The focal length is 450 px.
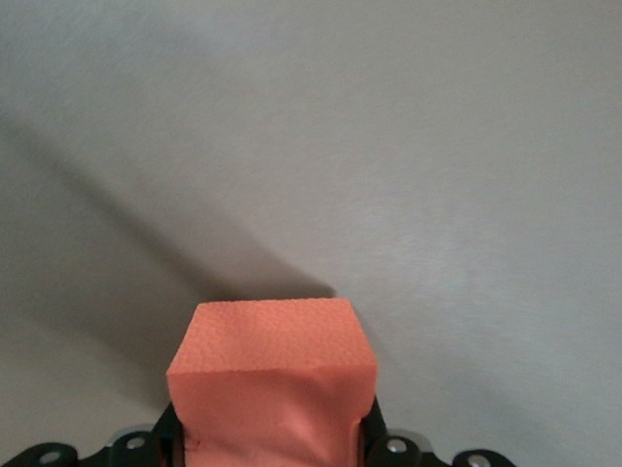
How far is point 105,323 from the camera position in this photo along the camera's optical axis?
0.574ft

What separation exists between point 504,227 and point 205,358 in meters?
0.135

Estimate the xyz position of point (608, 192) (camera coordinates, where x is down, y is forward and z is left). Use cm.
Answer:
(-1.8, 19.4, -12.9)

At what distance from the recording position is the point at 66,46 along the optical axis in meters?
0.158

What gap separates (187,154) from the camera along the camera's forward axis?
169mm

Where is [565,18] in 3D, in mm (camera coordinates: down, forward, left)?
(-84, 179, -100)

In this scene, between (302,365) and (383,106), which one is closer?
(302,365)

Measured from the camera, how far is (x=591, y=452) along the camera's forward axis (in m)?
0.216

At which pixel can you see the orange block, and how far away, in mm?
(271, 415), 123 mm

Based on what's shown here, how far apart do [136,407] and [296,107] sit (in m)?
0.139

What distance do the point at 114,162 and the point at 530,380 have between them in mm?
203

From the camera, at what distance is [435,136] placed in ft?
0.590

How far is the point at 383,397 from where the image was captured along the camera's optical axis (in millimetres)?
196

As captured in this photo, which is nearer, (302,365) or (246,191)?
(302,365)

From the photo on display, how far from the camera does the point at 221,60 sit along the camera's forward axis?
0.541ft

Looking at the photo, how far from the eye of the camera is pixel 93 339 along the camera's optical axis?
6.91 inches

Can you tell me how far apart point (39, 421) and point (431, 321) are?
6.69 inches

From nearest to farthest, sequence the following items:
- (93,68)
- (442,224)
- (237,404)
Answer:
(237,404) → (93,68) → (442,224)
